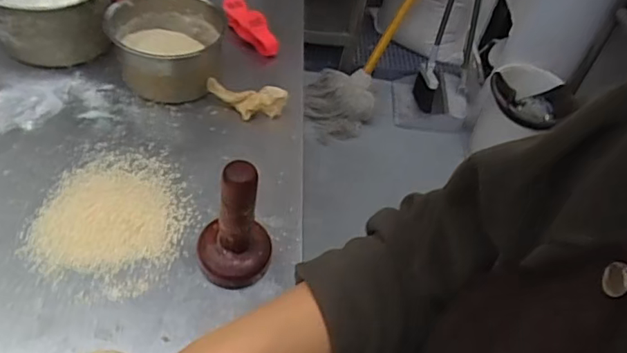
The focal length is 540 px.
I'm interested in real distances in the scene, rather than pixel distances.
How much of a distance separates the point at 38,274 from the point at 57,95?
0.768 feet

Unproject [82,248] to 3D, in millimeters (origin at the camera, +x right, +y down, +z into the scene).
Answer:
(-212, 66, 492)

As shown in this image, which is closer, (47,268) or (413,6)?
(47,268)

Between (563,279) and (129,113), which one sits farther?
(129,113)

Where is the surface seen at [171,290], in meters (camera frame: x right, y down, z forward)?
(-0.128, 0.102, 0.482)

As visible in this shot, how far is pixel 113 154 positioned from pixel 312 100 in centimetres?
125.8

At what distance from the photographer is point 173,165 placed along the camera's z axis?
57.4 cm

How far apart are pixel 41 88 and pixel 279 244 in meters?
0.338

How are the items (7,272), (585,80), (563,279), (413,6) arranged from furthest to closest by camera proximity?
(413,6) → (585,80) → (7,272) → (563,279)

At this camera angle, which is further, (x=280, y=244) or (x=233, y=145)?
(x=233, y=145)

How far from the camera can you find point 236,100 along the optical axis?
638 millimetres

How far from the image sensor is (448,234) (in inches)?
12.85

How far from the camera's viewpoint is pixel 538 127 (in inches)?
64.07

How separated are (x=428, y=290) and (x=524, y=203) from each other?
0.322ft

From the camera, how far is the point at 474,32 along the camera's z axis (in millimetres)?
2006

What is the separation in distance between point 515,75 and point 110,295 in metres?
1.624

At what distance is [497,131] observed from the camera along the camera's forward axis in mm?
1773

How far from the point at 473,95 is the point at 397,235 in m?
1.657

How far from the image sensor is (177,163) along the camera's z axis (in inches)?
22.69

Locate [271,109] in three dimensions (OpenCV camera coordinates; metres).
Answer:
(-0.050, -0.080, 0.642)

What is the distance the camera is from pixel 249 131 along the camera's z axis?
0.633 m

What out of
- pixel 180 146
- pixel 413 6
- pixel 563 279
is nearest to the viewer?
pixel 563 279

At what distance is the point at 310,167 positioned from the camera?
1710 mm
